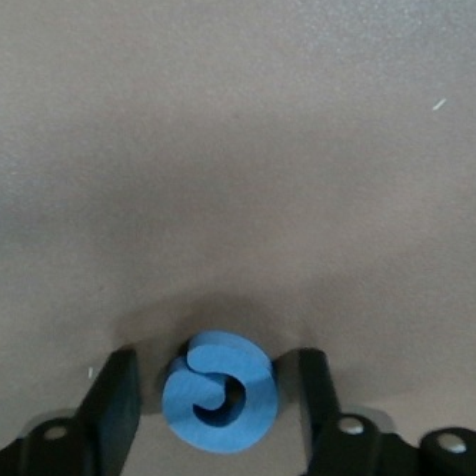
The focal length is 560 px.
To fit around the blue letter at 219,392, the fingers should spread 31mm.
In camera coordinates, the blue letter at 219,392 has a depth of 146mm.
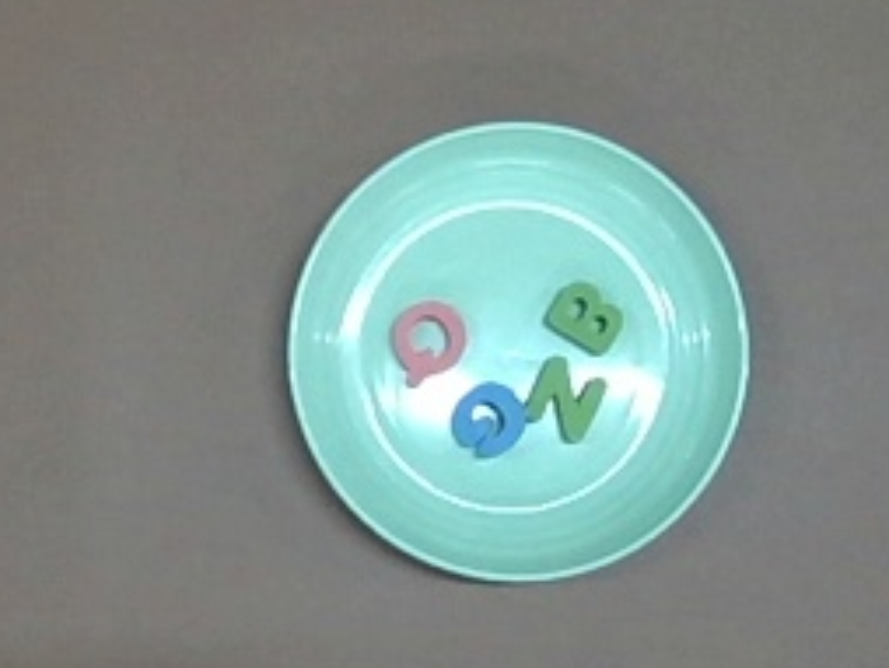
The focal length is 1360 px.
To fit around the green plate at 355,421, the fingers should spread 199mm.
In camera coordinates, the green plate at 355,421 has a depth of 590mm.
